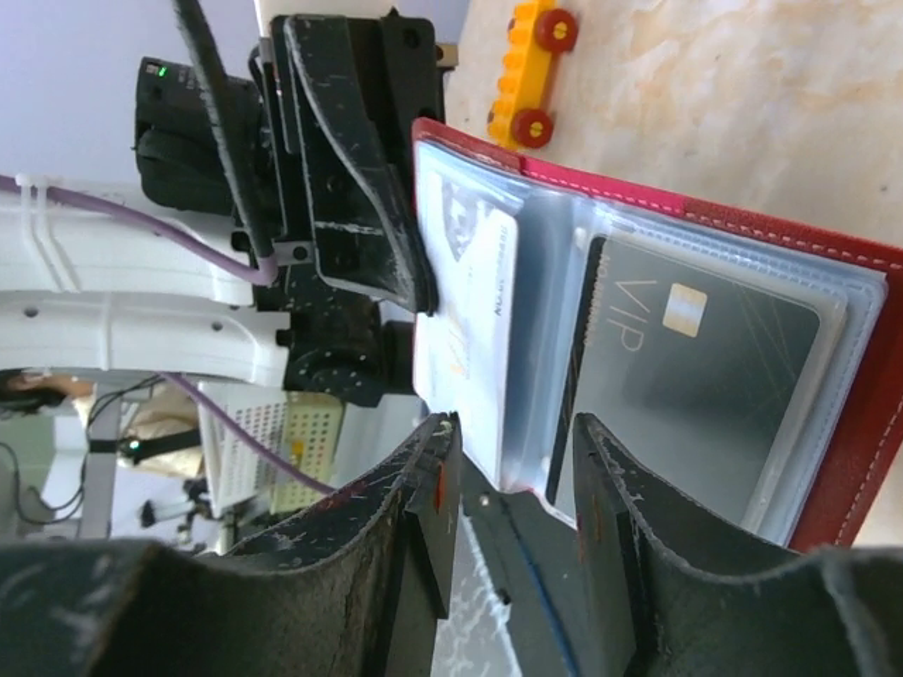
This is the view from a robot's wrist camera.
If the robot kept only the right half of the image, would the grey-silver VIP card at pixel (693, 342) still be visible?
yes
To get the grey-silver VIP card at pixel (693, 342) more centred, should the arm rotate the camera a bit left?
no
